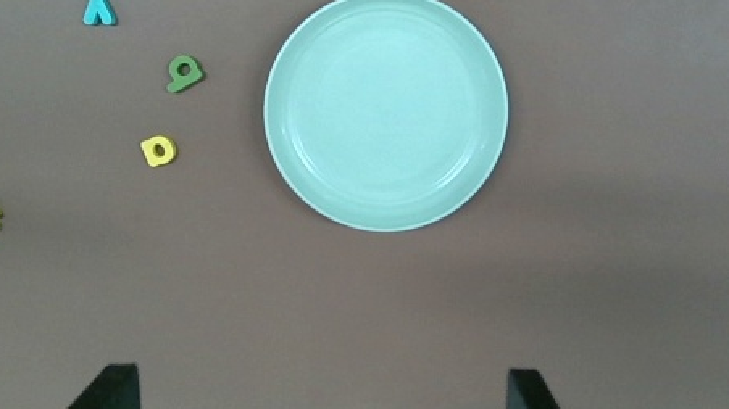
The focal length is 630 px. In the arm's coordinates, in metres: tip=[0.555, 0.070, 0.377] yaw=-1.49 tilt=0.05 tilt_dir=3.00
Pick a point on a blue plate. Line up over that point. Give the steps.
Blue plate: pixel (386, 113)
Going straight down, the gripper lands at: (358, 151)
Error right in the image ≈ 0.024 m
Error up in the image ≈ 0.033 m
Image right, in the arm's axes = (cos(yaw), sin(yaw)) = (cos(-1.49), sin(-1.49)) = (0.081, -0.997)
Image up, in the arm's axes = (-sin(yaw), cos(yaw)) = (0.997, 0.081)
Move = error right × image right + error up × image up = 0.024 × (0.081, -0.997) + 0.033 × (0.997, 0.081) = (0.035, -0.021) m
New position = tip + move = (0.555, 0.070) + (0.035, -0.021) = (0.590, 0.049) m
Distance to move = √(0.035² + (-0.021)²) = 0.041 m
Lined up already (within 0.02 m)? 0.041 ≥ 0.02, so no
